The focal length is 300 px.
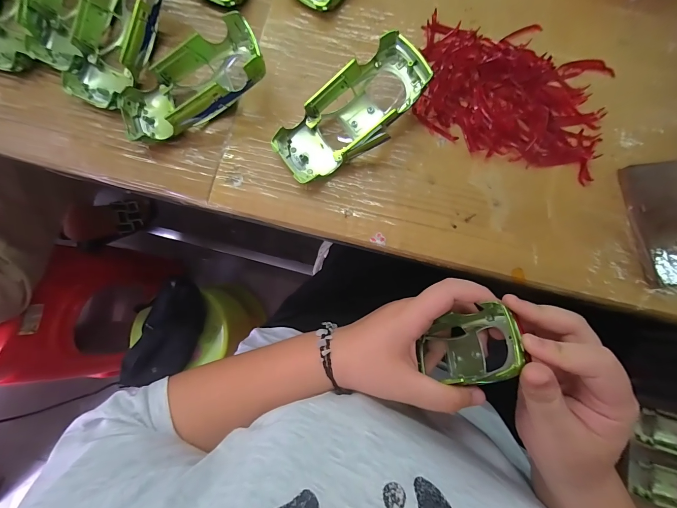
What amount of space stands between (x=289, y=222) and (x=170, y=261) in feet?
3.816

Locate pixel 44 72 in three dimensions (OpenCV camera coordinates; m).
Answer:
(-0.274, -0.169, 0.282)

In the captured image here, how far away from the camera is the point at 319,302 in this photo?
0.463m

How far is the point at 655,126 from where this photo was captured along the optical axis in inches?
10.07

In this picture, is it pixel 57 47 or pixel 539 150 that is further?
pixel 57 47

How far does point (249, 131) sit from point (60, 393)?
127.9cm

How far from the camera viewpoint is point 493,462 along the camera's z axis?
0.877 feet

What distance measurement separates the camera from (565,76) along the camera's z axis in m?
0.267

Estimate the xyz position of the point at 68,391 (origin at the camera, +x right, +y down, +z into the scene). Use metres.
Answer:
(-0.929, 0.473, 1.036)

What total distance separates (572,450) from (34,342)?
876 mm

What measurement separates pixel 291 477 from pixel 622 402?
20.7 centimetres

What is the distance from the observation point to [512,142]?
255 millimetres

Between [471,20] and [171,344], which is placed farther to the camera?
[171,344]

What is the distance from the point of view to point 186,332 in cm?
73.7

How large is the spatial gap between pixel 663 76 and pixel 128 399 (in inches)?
21.76

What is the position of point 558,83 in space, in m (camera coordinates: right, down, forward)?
(0.194, -0.151, 0.264)

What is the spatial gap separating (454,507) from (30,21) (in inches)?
20.31

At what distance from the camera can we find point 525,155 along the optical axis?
0.255m

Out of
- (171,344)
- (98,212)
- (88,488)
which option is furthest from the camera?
(98,212)

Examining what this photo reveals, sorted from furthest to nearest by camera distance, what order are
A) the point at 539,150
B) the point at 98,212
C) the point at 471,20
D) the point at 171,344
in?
the point at 98,212
the point at 171,344
the point at 471,20
the point at 539,150

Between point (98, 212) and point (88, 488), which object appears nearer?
point (88, 488)

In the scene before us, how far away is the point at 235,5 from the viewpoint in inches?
11.05

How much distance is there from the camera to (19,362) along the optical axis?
0.595 m
